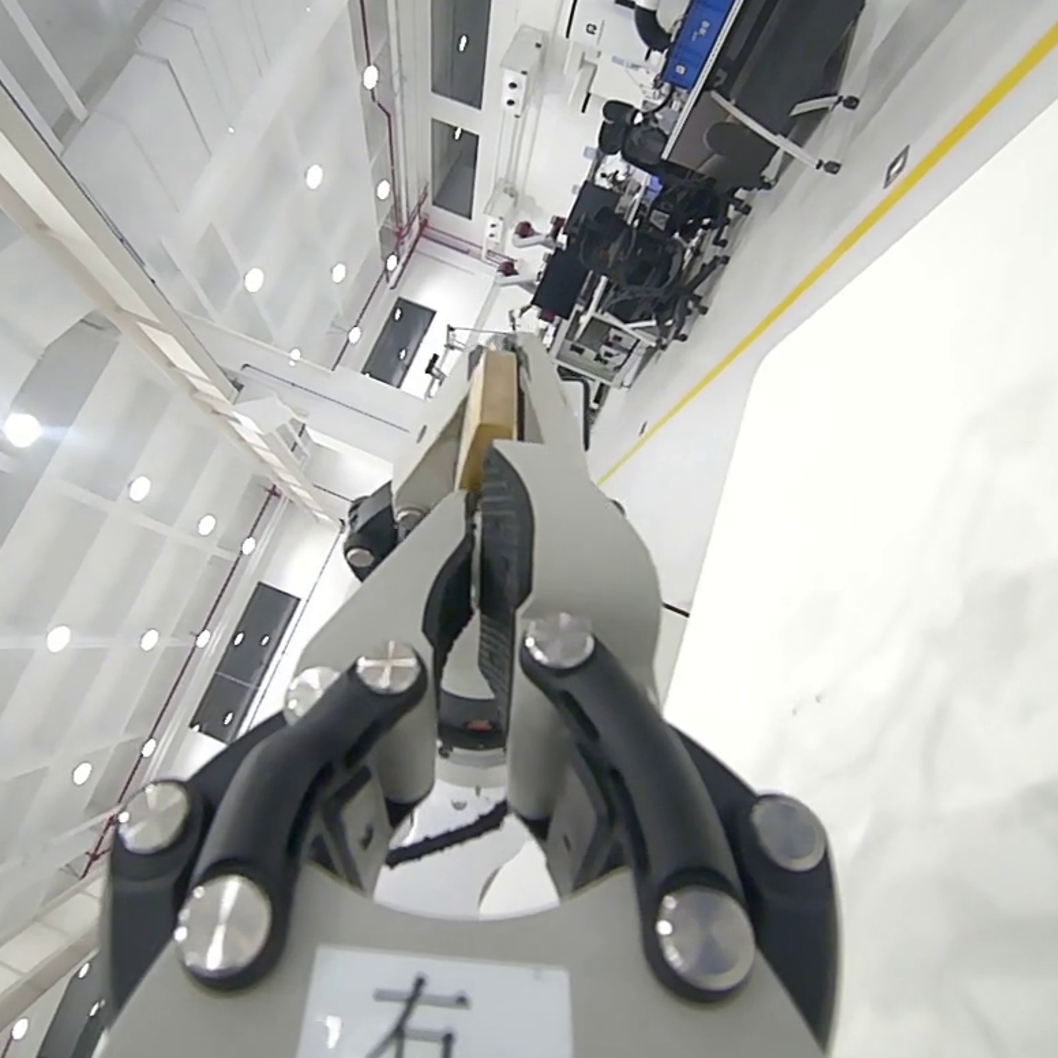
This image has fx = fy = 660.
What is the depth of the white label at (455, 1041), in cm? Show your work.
Real size ≈ 2.2 cm
Edge pixels: (303, 1026), (571, 1053)
Apparent size = sqrt((571 - 303)^2 + (1053 - 1026)^2) = 269 px
Distance = focal length * real size / apparent size = 660 * 2.2 / 269 = 5.4 cm
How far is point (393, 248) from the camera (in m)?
6.42
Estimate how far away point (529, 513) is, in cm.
10.6
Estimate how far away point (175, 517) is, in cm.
569.6
